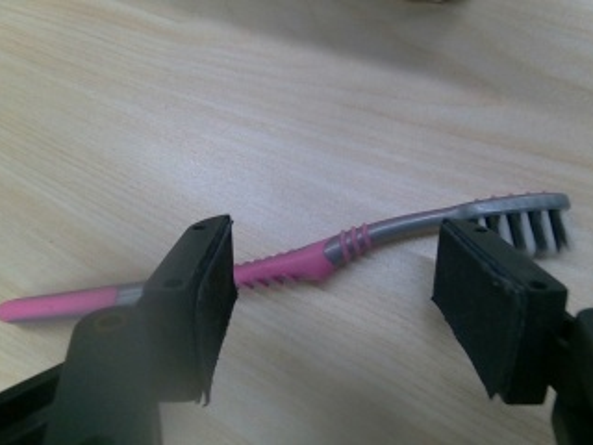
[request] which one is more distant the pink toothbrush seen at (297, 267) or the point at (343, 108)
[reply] The point at (343, 108).
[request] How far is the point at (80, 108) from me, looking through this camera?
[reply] 16.8 cm.
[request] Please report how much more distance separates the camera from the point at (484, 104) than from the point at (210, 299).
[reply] 5.4 cm.
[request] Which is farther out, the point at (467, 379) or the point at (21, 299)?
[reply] The point at (21, 299).
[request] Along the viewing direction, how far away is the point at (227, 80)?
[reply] 15.7 cm.
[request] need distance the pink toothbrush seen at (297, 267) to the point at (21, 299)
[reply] 9.8 cm.
